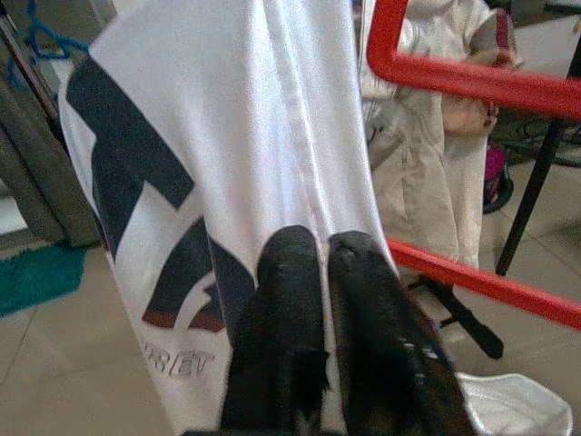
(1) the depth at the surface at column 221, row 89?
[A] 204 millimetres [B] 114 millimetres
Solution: B
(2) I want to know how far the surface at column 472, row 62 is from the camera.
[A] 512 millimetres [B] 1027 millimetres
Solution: A
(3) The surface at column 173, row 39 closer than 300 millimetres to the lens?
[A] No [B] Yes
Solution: B
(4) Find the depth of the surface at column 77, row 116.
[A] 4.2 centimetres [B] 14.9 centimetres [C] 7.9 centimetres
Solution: B
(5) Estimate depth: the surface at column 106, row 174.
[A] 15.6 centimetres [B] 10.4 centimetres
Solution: A
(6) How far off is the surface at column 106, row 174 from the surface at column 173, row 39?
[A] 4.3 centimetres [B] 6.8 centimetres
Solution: B
